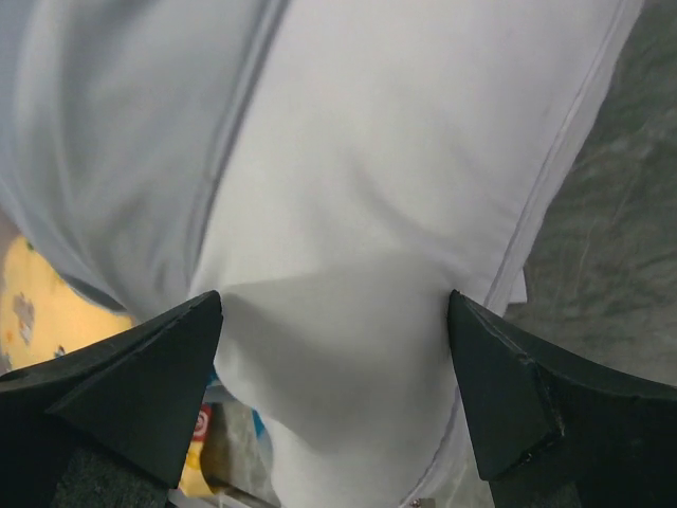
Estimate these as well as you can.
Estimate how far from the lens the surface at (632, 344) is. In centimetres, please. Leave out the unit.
23.1

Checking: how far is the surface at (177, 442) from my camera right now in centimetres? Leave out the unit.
11.2

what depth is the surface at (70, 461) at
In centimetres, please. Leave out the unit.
7.0

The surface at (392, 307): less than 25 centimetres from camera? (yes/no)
Yes

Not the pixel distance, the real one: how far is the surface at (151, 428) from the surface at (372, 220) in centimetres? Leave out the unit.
9.4

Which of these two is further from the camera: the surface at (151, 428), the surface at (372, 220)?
surface at (372, 220)

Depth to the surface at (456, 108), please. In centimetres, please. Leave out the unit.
14.7

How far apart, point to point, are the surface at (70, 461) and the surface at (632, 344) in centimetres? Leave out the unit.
26.3

